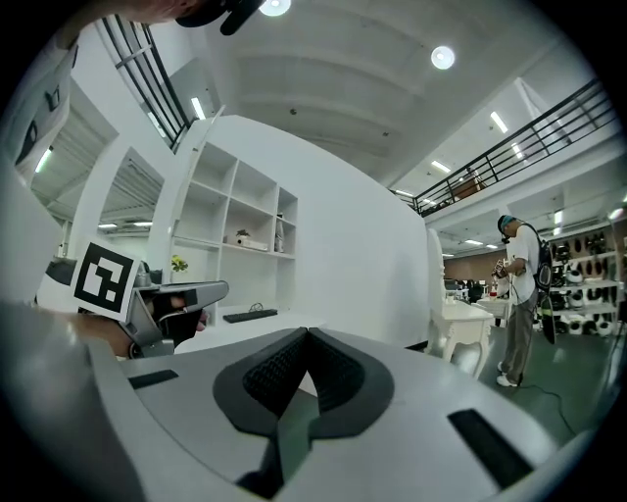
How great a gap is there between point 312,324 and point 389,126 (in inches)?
236.51

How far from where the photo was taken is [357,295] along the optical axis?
1.571 m

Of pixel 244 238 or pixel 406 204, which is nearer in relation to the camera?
pixel 244 238

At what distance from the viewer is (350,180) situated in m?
1.889

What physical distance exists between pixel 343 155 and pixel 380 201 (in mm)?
4125

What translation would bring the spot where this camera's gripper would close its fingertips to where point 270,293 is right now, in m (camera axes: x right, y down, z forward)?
(-0.378, 0.319, 1.336)

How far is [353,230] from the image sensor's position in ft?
5.570

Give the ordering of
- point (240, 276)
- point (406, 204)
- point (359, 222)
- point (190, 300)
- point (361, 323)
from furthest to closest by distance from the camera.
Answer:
point (406, 204), point (359, 222), point (361, 323), point (240, 276), point (190, 300)

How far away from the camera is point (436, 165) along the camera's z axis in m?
4.083

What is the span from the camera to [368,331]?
1546mm

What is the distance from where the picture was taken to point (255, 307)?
121.6 centimetres

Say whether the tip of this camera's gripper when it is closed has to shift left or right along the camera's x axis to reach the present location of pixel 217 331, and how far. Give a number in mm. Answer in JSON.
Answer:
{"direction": "left", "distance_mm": 514}

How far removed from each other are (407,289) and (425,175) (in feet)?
18.966

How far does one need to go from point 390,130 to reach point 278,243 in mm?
5679

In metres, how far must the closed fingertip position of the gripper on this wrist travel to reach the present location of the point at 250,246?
0.952

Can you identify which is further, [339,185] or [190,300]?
[339,185]

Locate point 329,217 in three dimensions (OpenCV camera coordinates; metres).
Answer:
(0.232, -0.449, 1.646)

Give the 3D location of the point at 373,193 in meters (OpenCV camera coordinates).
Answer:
(0.928, -0.907, 1.943)

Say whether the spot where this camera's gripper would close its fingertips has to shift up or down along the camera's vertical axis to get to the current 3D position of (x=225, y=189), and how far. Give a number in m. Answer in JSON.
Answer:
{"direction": "up", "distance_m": 0.519}

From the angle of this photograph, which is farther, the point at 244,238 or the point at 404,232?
the point at 404,232

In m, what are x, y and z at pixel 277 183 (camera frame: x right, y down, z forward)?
(-0.277, -0.641, 1.213)

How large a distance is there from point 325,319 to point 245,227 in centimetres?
115.2

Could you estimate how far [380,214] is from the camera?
1.883 m

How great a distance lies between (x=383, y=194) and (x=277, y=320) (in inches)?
85.16

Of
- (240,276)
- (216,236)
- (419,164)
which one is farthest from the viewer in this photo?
(419,164)

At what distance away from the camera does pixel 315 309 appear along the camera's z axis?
1.406 m

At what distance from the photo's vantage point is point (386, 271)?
1738mm
